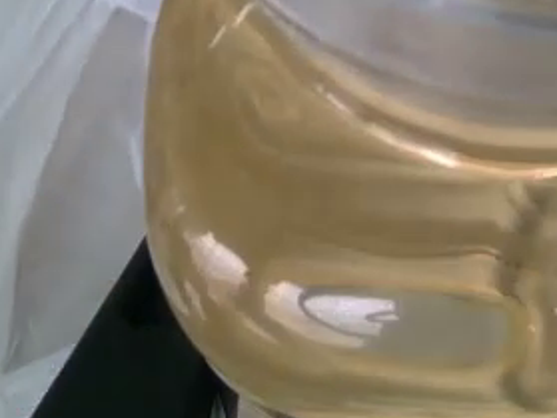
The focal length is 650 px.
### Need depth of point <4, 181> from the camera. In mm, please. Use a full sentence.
The picture puts point <4, 181> at a depth of 466 mm.

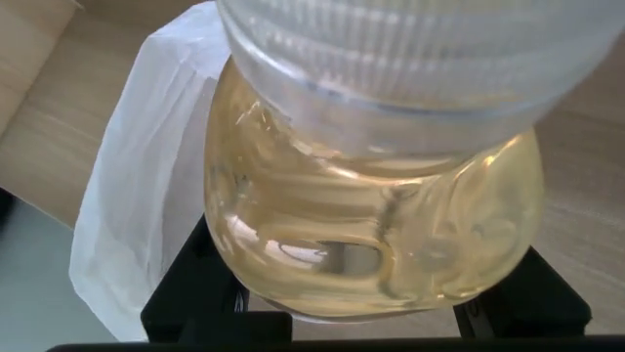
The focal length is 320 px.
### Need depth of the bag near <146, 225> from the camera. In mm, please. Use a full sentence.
The picture puts the bag near <146, 225> at a depth of 395 mm.

